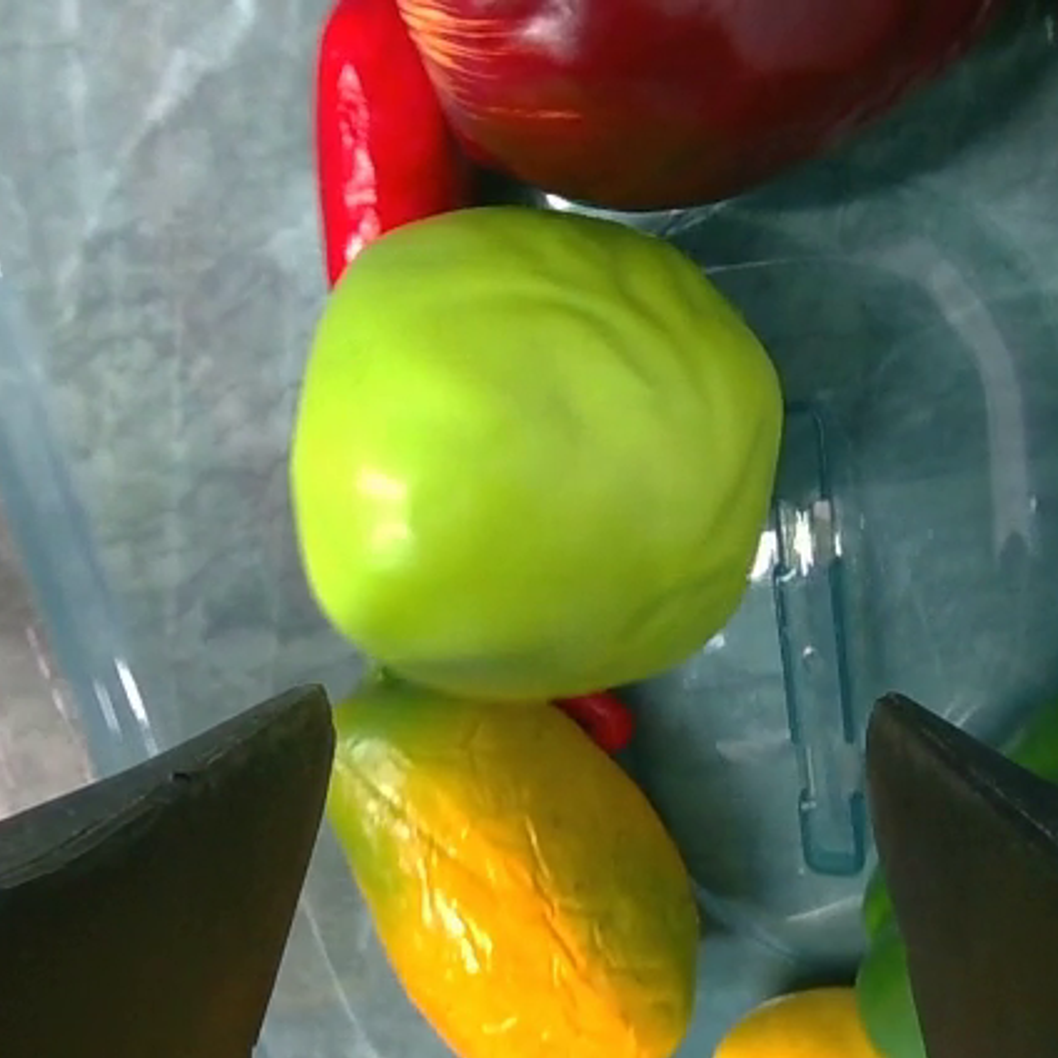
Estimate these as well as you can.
Query: Exceeds 0.1 meters in width: the green apple at [542, 412]? Yes or no?
Result: No.
Query: Range to the dark red apple at [642, 106] in metres? Just the number.
Result: 0.123
Query: From this vantage point, how far off is the green apple at [542, 412] in metres? Just the number.
Result: 0.125
